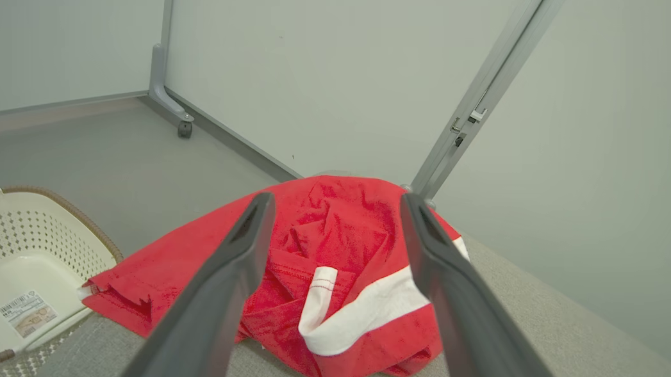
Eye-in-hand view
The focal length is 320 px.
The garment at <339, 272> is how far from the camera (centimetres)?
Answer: 21.5 centimeters
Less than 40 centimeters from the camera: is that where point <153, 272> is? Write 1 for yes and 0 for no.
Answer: 1
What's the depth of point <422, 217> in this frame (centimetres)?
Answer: 9.1 centimeters
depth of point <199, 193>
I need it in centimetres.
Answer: 79.0 centimeters
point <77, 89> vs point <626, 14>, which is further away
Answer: point <77, 89>
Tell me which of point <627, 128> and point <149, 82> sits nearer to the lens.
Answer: point <627, 128>
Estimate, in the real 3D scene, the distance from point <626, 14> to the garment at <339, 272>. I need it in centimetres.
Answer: 64.1 centimeters
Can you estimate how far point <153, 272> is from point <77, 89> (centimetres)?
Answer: 90.4 centimeters
